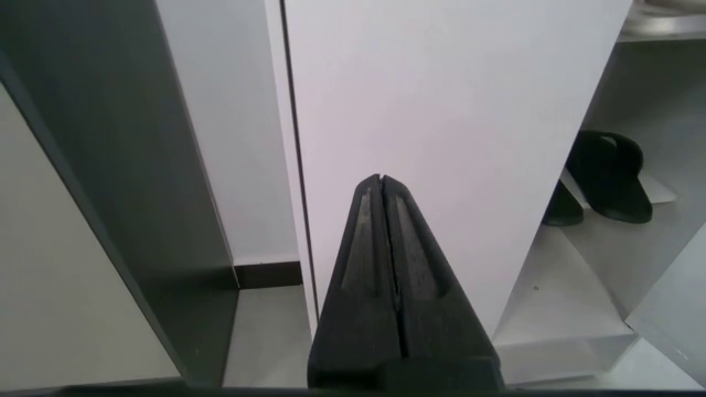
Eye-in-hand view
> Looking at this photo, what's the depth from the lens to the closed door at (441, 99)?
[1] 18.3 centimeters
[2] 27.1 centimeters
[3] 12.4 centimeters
[2] 27.1 centimeters
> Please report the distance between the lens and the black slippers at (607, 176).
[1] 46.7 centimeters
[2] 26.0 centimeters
[1] 46.7 centimeters
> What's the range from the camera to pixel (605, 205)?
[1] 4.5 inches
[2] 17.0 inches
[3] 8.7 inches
[2] 17.0 inches
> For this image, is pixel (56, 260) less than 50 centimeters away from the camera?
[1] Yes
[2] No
[1] Yes
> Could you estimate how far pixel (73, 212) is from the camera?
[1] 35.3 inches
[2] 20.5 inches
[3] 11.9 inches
[3] 11.9 inches
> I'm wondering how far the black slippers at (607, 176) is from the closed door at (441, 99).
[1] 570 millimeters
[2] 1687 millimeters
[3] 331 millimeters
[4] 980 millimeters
[3] 331 millimeters
